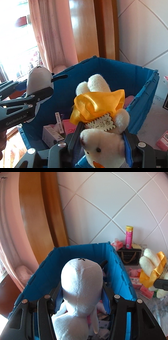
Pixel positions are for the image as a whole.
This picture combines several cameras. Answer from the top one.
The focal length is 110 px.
**Question:** Say the depth of pixel (161, 105).
**Answer:** ~57.7 cm

**Question:** Find the distance between the yellow ribbon located at (97, 104) and pixel (130, 19).
**Answer:** ~75.9 cm

**Question:** Is the yellow ribbon located at (97, 104) or pixel (54, 98) the nearer one?
**Answer:** the yellow ribbon located at (97, 104)

**Question:** how far away is pixel (130, 19) from the camera in this shot
**Answer:** ~59.3 cm

**Question:** Give me the range from the camera to pixel (71, 166).
**Answer:** ~5.9 cm

